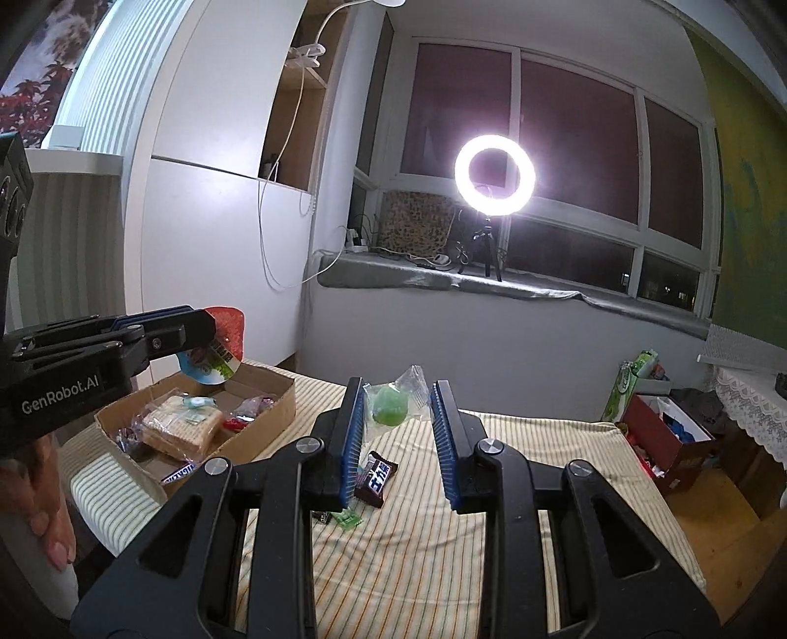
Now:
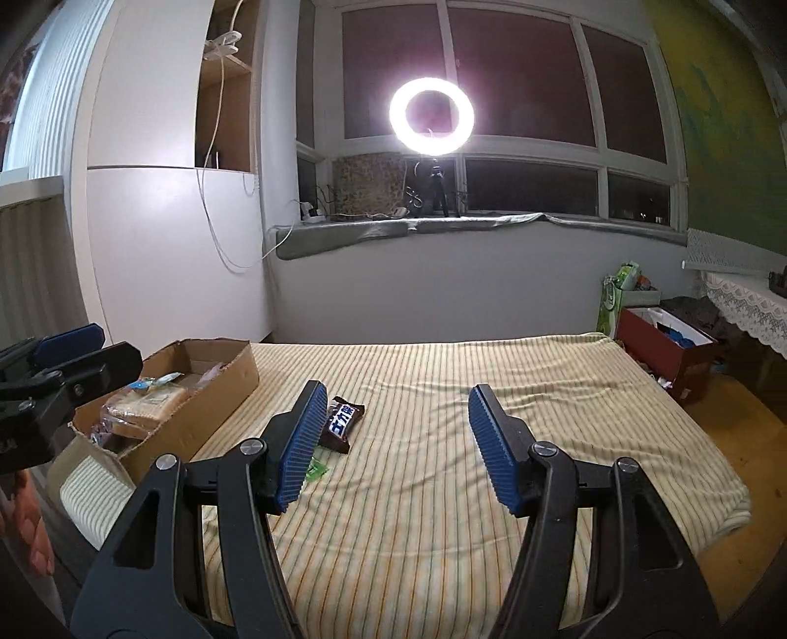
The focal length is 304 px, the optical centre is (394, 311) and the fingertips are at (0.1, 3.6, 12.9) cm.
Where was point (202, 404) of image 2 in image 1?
[247, 438]
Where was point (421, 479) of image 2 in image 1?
[444, 541]
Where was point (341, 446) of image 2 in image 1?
[376, 501]
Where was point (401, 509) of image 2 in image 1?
[426, 564]
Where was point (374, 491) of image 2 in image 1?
[403, 546]
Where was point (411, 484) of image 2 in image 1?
[436, 544]
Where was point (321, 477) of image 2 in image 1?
[356, 527]
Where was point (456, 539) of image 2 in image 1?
[468, 594]
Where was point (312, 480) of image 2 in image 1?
[348, 529]
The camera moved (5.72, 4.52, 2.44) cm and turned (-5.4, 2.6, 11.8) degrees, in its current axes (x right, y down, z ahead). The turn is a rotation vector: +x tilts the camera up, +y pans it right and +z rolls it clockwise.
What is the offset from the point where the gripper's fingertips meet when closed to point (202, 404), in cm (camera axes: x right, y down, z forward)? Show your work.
Match in image 1: (247, 438)
Lens distortion: too large to triangulate
Depth by eye ≈ 26.2 cm
Right of the camera ≈ -20.2 cm
Down from the camera ≈ 9.8 cm
From the fingertips = (right, down, depth) − fingertips = (-20.2, 9.8, 26.2) − (0.1, 3.6, 12.9) = (-20.3, 6.2, 13.3) cm
If I closed now, would that point be between the fingertips? no
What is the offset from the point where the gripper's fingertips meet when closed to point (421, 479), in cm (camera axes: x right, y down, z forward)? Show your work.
Match in image 1: (444, 541)
Lens distortion: too large to triangulate
Depth by eye ≈ 22.8 cm
Right of the camera ≈ 2.3 cm
Down from the camera ≈ 14.3 cm
From the fingertips = (right, down, depth) − fingertips = (2.3, 14.3, 22.8) − (0.1, 3.6, 12.9) = (2.2, 10.7, 9.9) cm
If I closed now, would that point be between the fingertips? no
